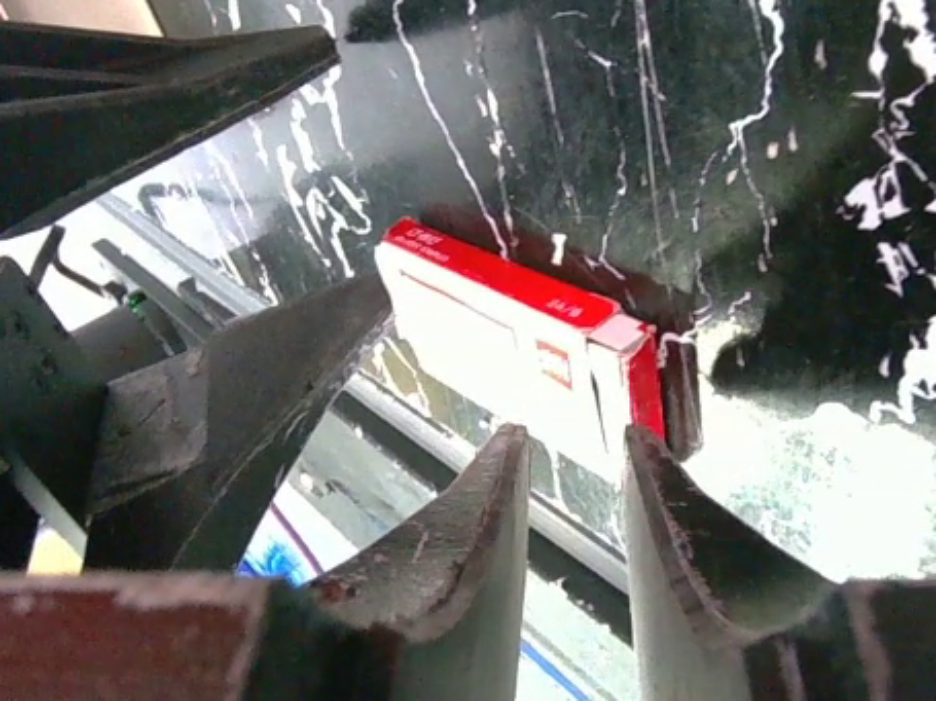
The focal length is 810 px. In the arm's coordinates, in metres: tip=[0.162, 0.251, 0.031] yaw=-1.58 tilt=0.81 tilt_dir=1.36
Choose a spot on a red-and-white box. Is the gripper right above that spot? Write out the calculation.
Red-and-white box: at (542, 352)
Spot straight below the gripper: (614, 420)
Gap right in the picture: about -0.020 m
Gap up in the picture: about 0.006 m
Picture right, in the arm's axes = (cos(yaw), sin(yaw)) = (cos(-1.58), sin(-1.58)) = (-0.009, -1.000)
Picture up, in the arm's axes = (-sin(yaw), cos(yaw)) = (1.000, -0.009)
Move = gap right * picture right + gap up * picture up = -0.020 * (-0.009, -1.000) + 0.006 * (1.000, -0.009) = (0.006, 0.020) m
Target = tip + move = (0.162, 0.251) + (0.006, 0.020) = (0.168, 0.271) m
Length of the move = sqrt(0.006^2 + 0.020^2) = 0.021 m
Lined up (within 0.02 m)? 0.021 >= 0.02, so no
